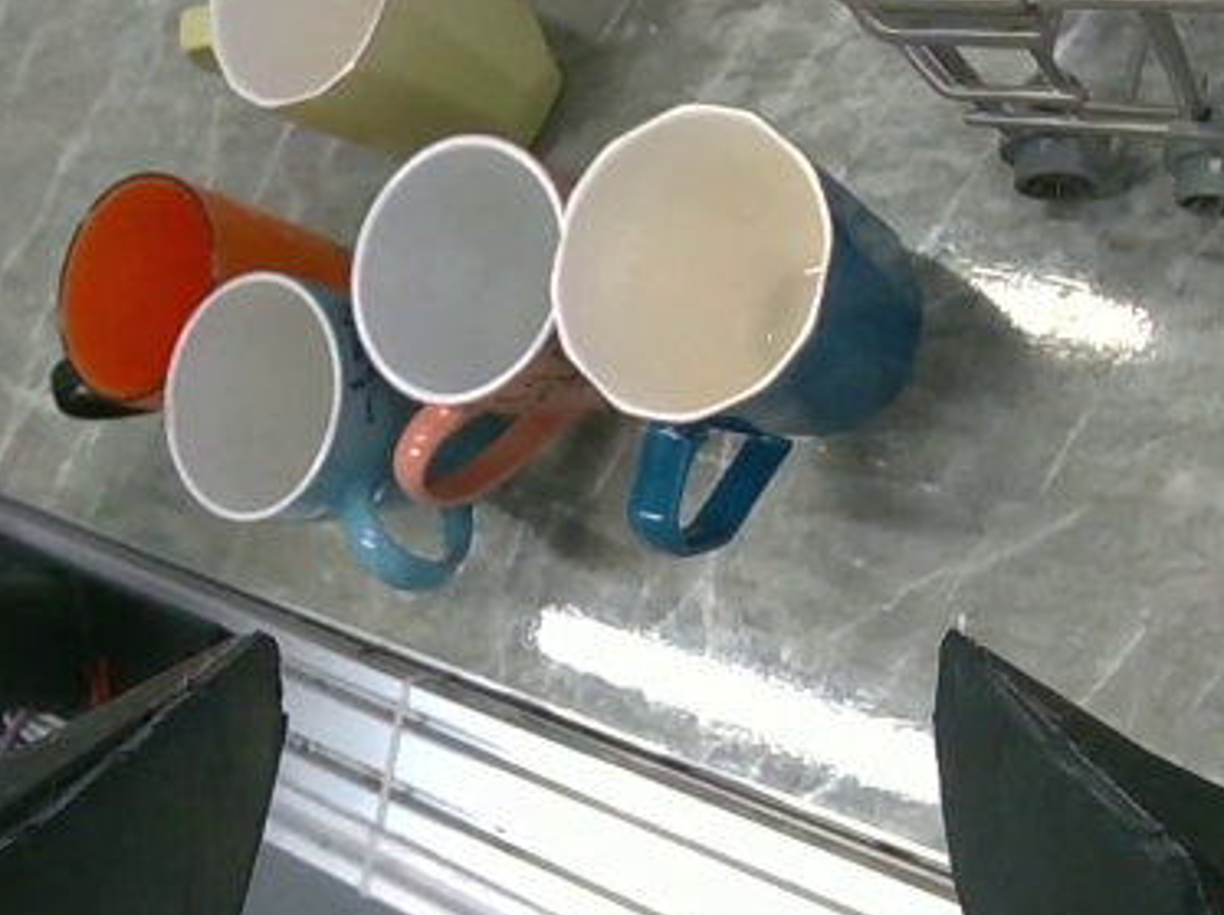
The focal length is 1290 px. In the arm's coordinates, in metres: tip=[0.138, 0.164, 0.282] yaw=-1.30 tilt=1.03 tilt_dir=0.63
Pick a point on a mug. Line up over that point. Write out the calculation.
Mug: at (733, 296)
Going straight down, the gripper lands at: (1095, 621)
Offset right in the picture ≈ -0.078 m
Offset up in the picture ≈ 0.091 m
Picture right, in the arm's axes = (cos(yaw), sin(yaw)) = (cos(-1.30), sin(-1.30)) = (0.267, -0.964)
Picture up, in the arm's axes = (-sin(yaw), cos(yaw)) = (0.964, 0.267)
Move = offset right × picture right + offset up × picture up = -0.078 × (0.267, -0.964) + 0.091 × (0.964, 0.267) = (0.067, 0.099) m
Target = tip + move = (0.138, 0.164) + (0.067, 0.099) = (0.205, 0.263) m
Length of the move = √(0.067² + 0.099²) = 0.120 m
Already lined up (within 0.02 m)? 0.120 ≥ 0.02, so no
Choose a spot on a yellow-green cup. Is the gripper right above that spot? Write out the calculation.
Yellow-green cup: at (441, 67)
Going straight down, the gripper lands at: (1095, 621)
Offset right in the picture ≈ -0.191 m
Offset up in the picture ≈ 0.183 m
Picture right, in the arm's axes = (cos(yaw), sin(yaw)) = (cos(-1.30), sin(-1.30)) = (0.267, -0.964)
Picture up, in the arm's axes = (-sin(yaw), cos(yaw)) = (0.964, 0.267)
Move = offset right × picture right + offset up × picture up = -0.191 × (0.267, -0.964) + 0.183 × (0.964, 0.267) = (0.125, 0.233) m
Target = tip + move = (0.138, 0.164) + (0.125, 0.233) = (0.263, 0.397) m
Length of the move = √(0.125² + 0.233²) = 0.264 m
Lined up (within 0.02 m)? 0.264 ≥ 0.02, so no
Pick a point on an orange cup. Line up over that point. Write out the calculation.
Orange cup: at (155, 241)
Going straight down, the gripper lands at: (1095, 621)
Offset right in the picture ≈ -0.342 m
Offset up in the picture ≈ 0.146 m
Picture right, in the arm's axes = (cos(yaw), sin(yaw)) = (cos(-1.30), sin(-1.30)) = (0.267, -0.964)
Picture up, in the arm's axes = (-sin(yaw), cos(yaw)) = (0.964, 0.267)
Move = offset right × picture right + offset up × picture up = -0.342 × (0.267, -0.964) + 0.146 × (0.964, 0.267) = (0.049, 0.369) m
Target = tip + move = (0.138, 0.164) + (0.049, 0.369) = (0.187, 0.533) m
Length of the move = √(0.049² + 0.369²) = 0.372 m
Already lined up (within 0.02 m)? 0.372 ≥ 0.02, so no
